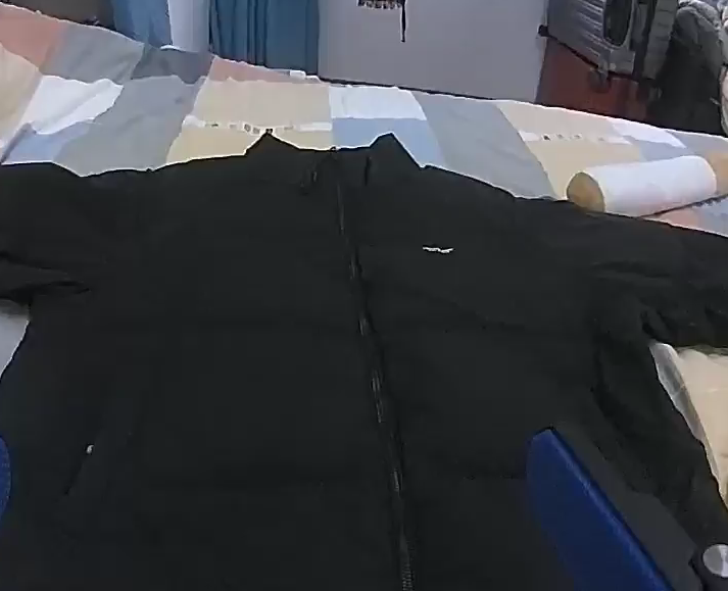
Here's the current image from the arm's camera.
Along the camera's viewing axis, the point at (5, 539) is 31.6 cm out.
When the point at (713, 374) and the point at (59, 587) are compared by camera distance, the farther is the point at (713, 374).
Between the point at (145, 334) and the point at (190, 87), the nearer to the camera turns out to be the point at (145, 334).
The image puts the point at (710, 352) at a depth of 61.9 cm.
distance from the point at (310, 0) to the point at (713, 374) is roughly 212.3 cm
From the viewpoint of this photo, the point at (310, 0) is 223.3 cm away.
